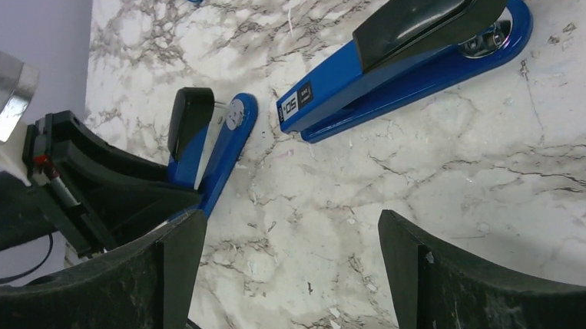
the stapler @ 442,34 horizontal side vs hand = right
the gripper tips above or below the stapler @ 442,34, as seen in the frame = below
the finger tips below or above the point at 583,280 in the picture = above
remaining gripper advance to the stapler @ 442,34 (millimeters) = 58
